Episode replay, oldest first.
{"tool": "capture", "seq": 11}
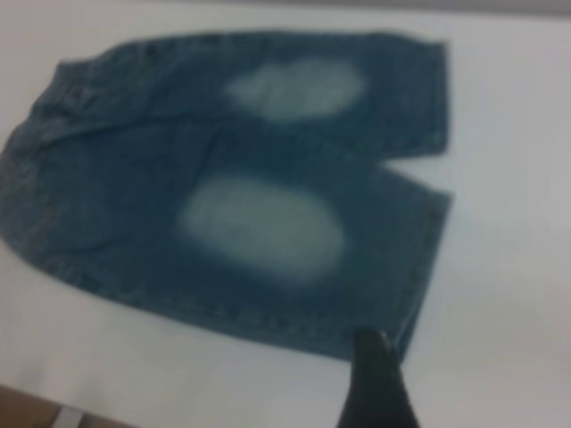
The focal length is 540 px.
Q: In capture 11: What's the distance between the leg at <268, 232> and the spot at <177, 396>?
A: 17.4cm
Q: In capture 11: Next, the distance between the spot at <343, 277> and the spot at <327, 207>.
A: 8.0cm
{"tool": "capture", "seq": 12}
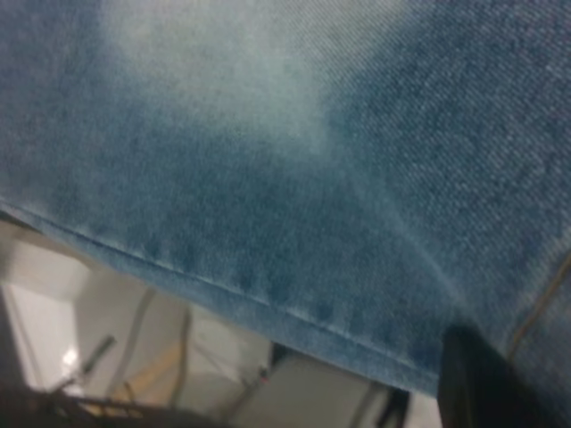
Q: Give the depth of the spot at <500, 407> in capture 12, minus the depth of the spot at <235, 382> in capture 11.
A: -37.0cm
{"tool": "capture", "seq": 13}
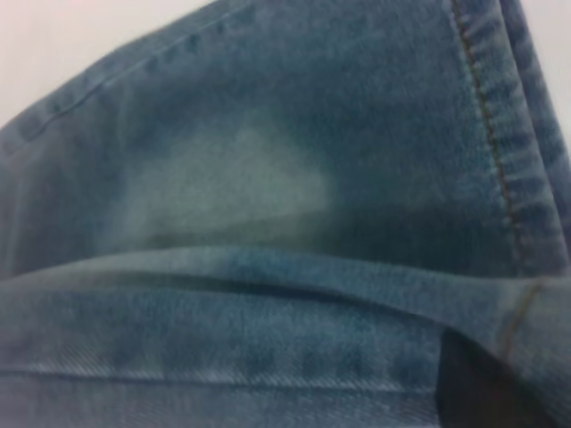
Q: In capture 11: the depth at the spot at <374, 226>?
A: 52.5cm
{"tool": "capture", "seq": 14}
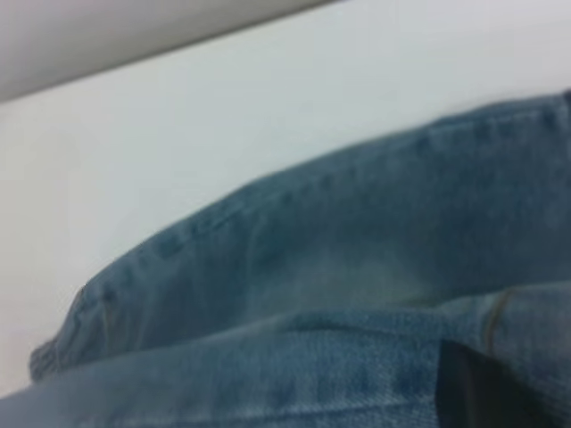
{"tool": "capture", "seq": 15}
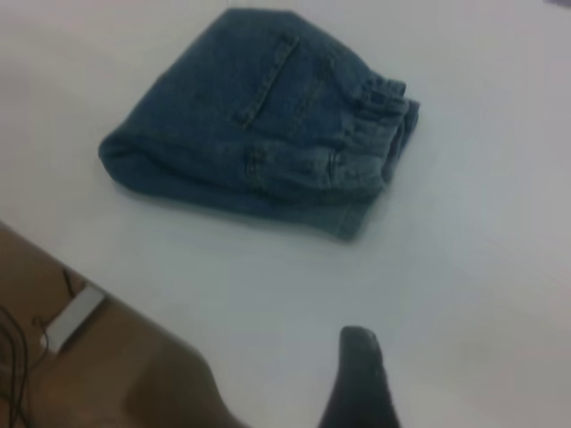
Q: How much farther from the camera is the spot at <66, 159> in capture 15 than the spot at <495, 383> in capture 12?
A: 44.0cm
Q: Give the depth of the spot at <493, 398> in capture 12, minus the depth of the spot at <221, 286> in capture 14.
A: -30.2cm
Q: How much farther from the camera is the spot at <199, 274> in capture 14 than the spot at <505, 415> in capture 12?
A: 31.7cm
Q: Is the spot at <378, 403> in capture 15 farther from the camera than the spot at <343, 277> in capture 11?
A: nope
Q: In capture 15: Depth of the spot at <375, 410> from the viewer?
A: 8.9cm
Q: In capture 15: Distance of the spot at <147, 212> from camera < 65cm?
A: yep
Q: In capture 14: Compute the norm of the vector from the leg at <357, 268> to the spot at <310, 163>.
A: 8.2cm
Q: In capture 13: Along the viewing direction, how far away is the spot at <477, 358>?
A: 10.7cm
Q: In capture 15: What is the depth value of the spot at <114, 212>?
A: 50.5cm
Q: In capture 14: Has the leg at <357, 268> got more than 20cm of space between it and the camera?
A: yep
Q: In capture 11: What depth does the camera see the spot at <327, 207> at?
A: 54.4cm
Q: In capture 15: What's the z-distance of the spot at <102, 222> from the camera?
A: 49.9cm
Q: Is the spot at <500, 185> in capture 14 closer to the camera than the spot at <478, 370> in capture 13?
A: nope
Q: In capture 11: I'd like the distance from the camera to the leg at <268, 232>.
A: 53.8cm
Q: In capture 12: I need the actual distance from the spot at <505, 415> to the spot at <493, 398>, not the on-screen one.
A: 0.5cm
